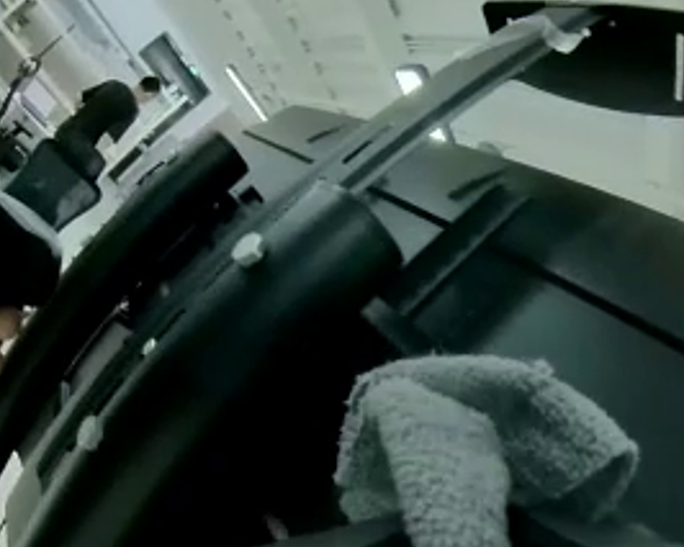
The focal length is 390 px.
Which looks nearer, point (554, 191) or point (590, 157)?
point (554, 191)

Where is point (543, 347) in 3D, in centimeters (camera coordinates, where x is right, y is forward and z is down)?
(11.5, 20.2, 4.3)

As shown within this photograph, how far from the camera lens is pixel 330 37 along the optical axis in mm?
3000

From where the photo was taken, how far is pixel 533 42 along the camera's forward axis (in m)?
0.257

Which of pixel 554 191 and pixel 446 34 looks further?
pixel 446 34

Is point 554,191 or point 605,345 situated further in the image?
point 554,191

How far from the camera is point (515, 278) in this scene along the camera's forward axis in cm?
24.7

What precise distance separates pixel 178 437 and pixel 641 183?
6.287 feet

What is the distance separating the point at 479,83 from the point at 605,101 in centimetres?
20.9

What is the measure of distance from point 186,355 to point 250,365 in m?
0.023

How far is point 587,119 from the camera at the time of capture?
1520mm

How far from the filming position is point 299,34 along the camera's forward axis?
132.81 inches

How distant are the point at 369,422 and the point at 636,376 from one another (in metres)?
0.160

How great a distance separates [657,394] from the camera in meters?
0.150

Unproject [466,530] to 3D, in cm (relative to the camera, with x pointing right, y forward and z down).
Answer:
(2.3, 6.9, 5.5)

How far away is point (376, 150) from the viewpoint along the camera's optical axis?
0.821 ft

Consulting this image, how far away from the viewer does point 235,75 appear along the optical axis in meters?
4.271
